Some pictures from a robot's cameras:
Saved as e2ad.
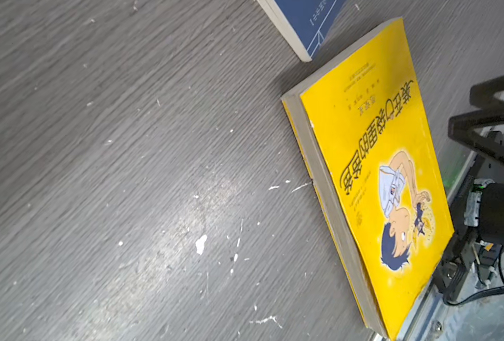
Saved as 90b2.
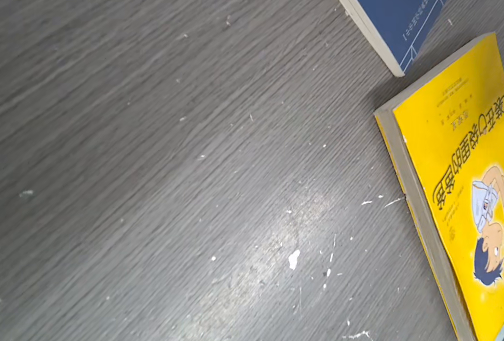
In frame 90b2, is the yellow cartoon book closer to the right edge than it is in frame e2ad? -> yes
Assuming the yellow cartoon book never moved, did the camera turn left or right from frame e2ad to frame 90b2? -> left
